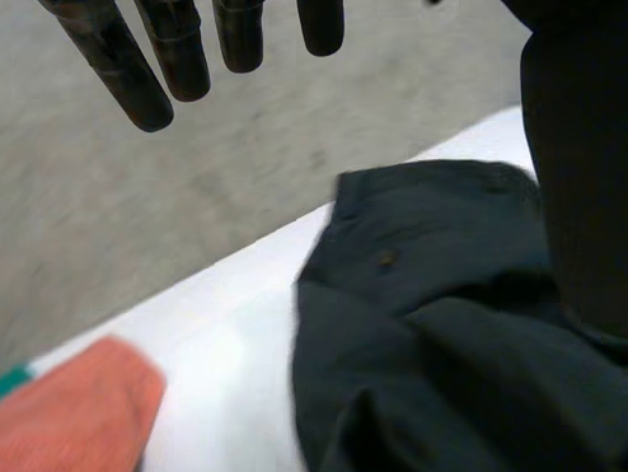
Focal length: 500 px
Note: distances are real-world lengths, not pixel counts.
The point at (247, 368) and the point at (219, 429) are 0.072m apart.
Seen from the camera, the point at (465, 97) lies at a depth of 0.915m.
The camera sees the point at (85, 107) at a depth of 0.620m.
